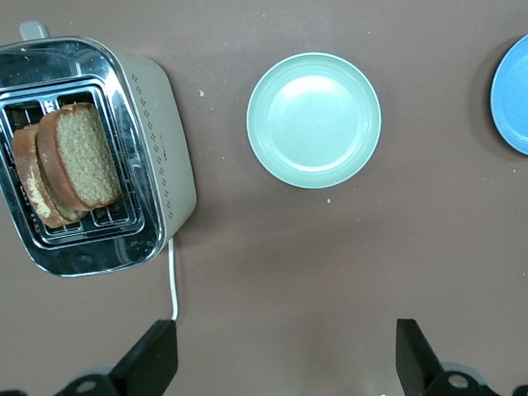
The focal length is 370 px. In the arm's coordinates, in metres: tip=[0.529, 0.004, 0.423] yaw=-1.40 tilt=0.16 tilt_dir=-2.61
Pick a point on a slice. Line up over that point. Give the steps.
Slice: pixel (73, 148)
Going straight down, the gripper lands at: (288, 161)
Offset right in the picture: about -0.205 m
Offset up in the picture: about 0.054 m
Picture right, in the arm's axes = (cos(yaw), sin(yaw)) = (cos(-1.40), sin(-1.40)) = (0.170, -0.985)
Picture up, in the arm's axes = (-sin(yaw), cos(yaw)) = (0.985, 0.170)
Move = offset right * picture right + offset up * picture up = -0.205 * (0.170, -0.985) + 0.054 * (0.985, 0.170) = (0.018, 0.211) m
New position = tip + move = (0.529, 0.004) + (0.018, 0.211) = (0.547, 0.215) m
Length of the move = sqrt(0.018^2 + 0.211^2) = 0.212 m
Lined up already (within 0.02 m)? 0.212 >= 0.02, so no
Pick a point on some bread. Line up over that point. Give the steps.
Bread: pixel (54, 215)
Going straight down, the gripper lands at: (288, 161)
Offset right in the picture: about -0.227 m
Offset up in the picture: about -0.010 m
Picture right, in the arm's axes = (cos(yaw), sin(yaw)) = (cos(-1.40), sin(-1.40)) = (0.170, -0.985)
Picture up, in the arm's axes = (-sin(yaw), cos(yaw)) = (0.985, 0.170)
Move = offset right * picture right + offset up * picture up = -0.227 * (0.170, -0.985) + (-0.010) * (0.985, 0.170) = (-0.048, 0.222) m
New position = tip + move = (0.529, 0.004) + (-0.048, 0.222) = (0.481, 0.226) m
Length of the move = sqrt((-0.048)^2 + 0.222^2) = 0.227 m
Lined up already (within 0.02 m)? 0.227 >= 0.02, so no
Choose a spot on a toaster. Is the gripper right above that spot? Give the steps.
Toaster: pixel (48, 73)
Going straight down, the gripper lands at: (288, 161)
Offset right in the picture: about -0.230 m
Offset up in the picture: about 0.124 m
Picture right, in the arm's axes = (cos(yaw), sin(yaw)) = (cos(-1.40), sin(-1.40)) = (0.170, -0.985)
Picture up, in the arm's axes = (-sin(yaw), cos(yaw)) = (0.985, 0.170)
Move = offset right * picture right + offset up * picture up = -0.230 * (0.170, -0.985) + 0.124 * (0.985, 0.170) = (0.083, 0.248) m
New position = tip + move = (0.529, 0.004) + (0.083, 0.248) = (0.612, 0.252) m
Length of the move = sqrt(0.083^2 + 0.248^2) = 0.262 m
Lined up (within 0.02 m)? 0.262 >= 0.02, so no
